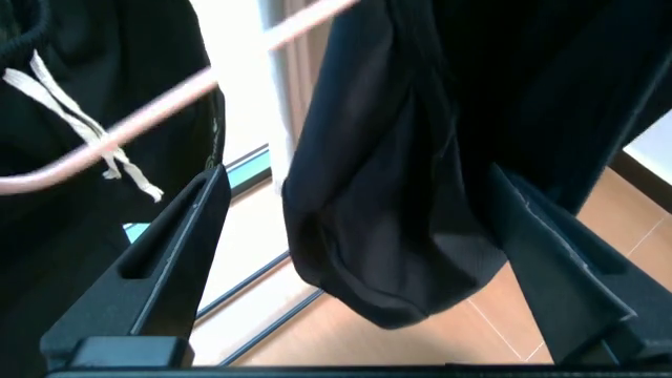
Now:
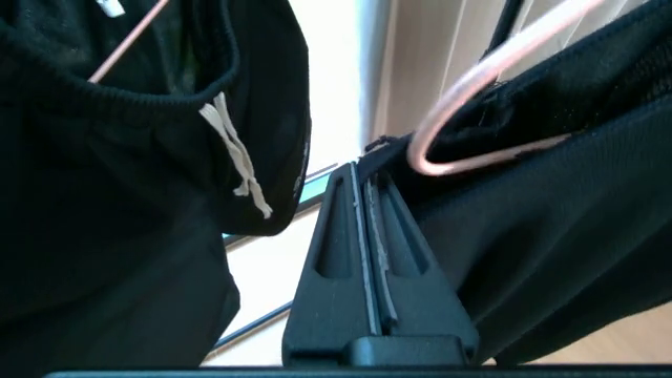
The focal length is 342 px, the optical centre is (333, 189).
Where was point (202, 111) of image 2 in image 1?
[7, 79]
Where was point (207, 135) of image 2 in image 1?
[34, 107]
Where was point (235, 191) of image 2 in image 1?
[105, 174]
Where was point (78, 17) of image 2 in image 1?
out of view
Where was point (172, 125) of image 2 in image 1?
out of view
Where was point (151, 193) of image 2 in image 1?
out of view
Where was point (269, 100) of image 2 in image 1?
[150, 71]
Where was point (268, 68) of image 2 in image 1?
[141, 35]
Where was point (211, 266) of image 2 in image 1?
[107, 259]
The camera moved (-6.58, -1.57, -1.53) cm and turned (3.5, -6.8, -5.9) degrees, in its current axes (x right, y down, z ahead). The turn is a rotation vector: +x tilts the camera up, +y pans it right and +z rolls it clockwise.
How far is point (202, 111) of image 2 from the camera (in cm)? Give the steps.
Same point in image 1: (7, 79)
Lens distortion: small
With the camera's turn undone = (7, 79) rotated by (-3.5, 6.8, 5.9) degrees = (92, 84)
Disparity in x = 92 - 202 = -110 px
Pixels from centre = 92 - 333 = -241 px
Depth = (focal length * move right - pixels from centre * move ahead) / disparity = (342 * (-6.58) - (-241) * (-1.53)) / (-110) = (-2250.36 - 368.73) / (-110) = -2619.09 / (-110) = 23.8 cm
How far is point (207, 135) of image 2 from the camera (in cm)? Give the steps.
Same point in image 1: (34, 107)
Lens distortion: small
With the camera's turn undone = (34, 107) rotated by (-3.5, 6.8, 5.9) degrees = (110, 110)
Disparity in x = 110 - 207 = -97 px
Pixels from centre = 110 - 333 = -223 px
Depth = (focal length * move right - pixels from centre * move ahead) / disparity = (342 * (-6.58) - (-223) * (-1.53)) / (-97) = (-2250.36 - 341.19) / (-97) = -2591.55 / (-97) = 26.7 cm
